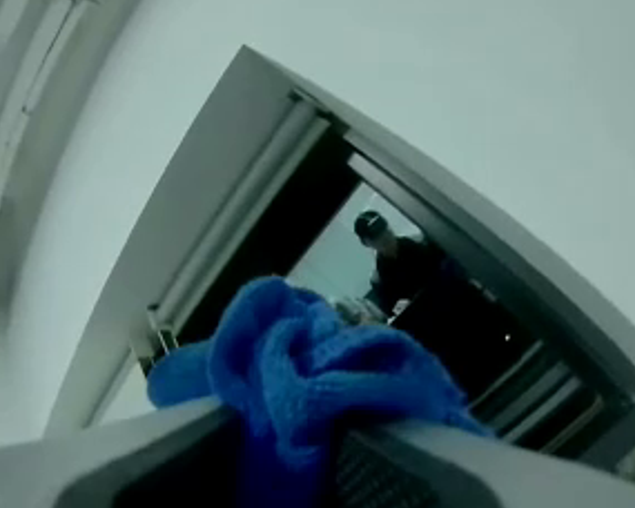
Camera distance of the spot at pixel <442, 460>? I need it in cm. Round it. 7 cm or so.
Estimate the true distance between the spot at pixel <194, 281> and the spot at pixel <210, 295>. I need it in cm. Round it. It's about 5 cm.
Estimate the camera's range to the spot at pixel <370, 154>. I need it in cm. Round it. The depth is 65 cm.
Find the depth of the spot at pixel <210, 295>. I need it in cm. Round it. Estimated at 85 cm.
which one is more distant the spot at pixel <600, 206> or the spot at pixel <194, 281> That's the spot at pixel <194, 281>.
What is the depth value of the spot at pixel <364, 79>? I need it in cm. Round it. It's 40 cm away.
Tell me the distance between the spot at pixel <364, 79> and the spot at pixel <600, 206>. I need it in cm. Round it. About 30 cm.
